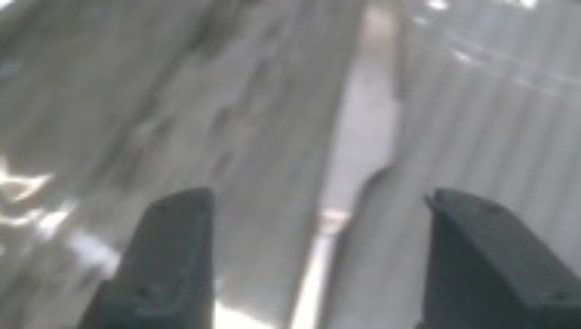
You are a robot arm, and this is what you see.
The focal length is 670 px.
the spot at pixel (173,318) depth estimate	2.8 inches
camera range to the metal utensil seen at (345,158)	9.0 inches
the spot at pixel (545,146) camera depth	9.1 inches
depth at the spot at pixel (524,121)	9.3 inches
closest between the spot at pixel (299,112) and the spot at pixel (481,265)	The spot at pixel (481,265)
